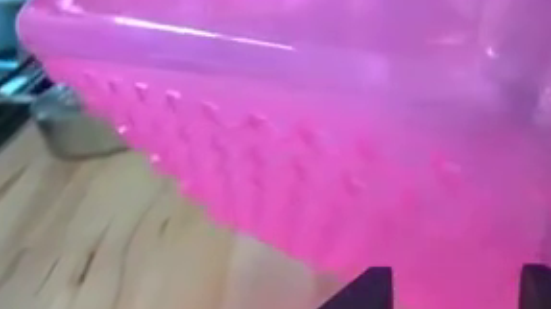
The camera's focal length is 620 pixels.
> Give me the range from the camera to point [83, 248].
36 cm
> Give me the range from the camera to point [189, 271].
31 cm
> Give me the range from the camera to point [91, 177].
45 cm
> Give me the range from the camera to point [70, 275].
34 cm
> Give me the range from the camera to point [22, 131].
58 cm
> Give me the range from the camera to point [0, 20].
285 cm
